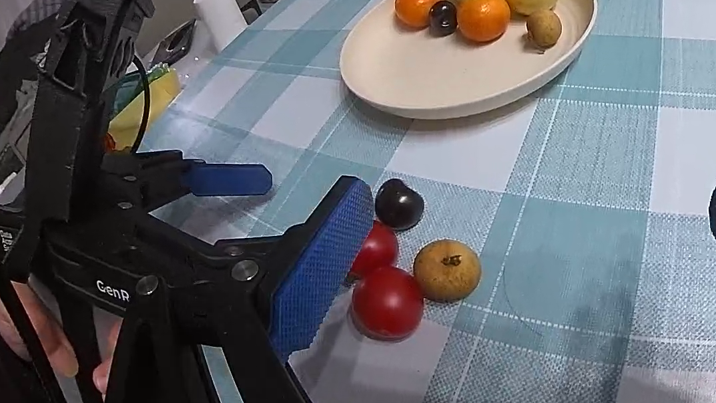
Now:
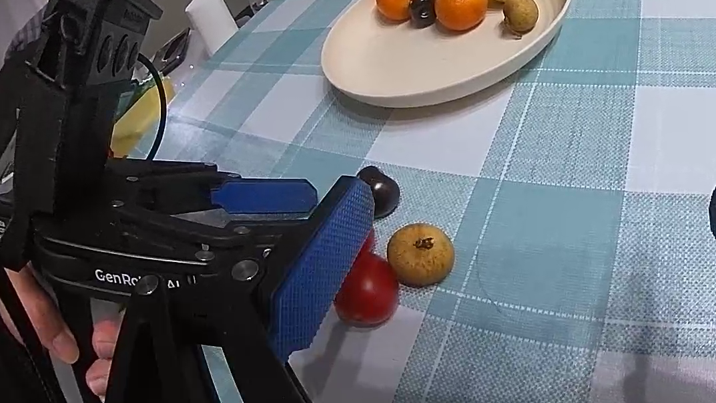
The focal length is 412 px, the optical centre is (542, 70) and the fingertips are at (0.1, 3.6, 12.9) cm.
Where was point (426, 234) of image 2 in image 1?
[454, 252]
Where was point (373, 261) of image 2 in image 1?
[397, 275]
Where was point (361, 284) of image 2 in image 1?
[384, 298]
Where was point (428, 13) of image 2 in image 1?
[449, 22]
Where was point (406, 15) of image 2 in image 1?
[425, 22]
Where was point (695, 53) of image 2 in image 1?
[715, 75]
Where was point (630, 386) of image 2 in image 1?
[653, 399]
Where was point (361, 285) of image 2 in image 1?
[384, 299]
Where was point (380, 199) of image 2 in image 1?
[404, 211]
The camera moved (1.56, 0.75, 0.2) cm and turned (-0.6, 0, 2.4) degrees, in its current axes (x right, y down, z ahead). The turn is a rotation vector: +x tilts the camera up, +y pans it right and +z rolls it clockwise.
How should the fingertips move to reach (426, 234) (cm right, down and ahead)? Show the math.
Match in image 1: (454, 252)
Lens distortion: too large to triangulate
Depth by eye ≈ 16.0 cm
Right of the camera ≈ -5.0 cm
Down from the camera ≈ 7.0 cm
From the fingertips = (right, down, depth) − fingertips = (-5.0, 7.0, 16.0) − (0.1, 3.6, 12.9) = (-5.1, 3.4, 3.1) cm
Is that point where the fingertips would close? no
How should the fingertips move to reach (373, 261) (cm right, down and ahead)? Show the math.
Match in image 1: (397, 275)
Lens distortion: too large to triangulate
Depth by eye ≈ 15.2 cm
Right of the camera ≈ -7.3 cm
Down from the camera ≈ 8.2 cm
From the fingertips = (right, down, depth) − fingertips = (-7.3, 8.2, 15.2) − (0.1, 3.6, 12.9) = (-7.4, 4.6, 2.3) cm
Is that point where the fingertips would close? no
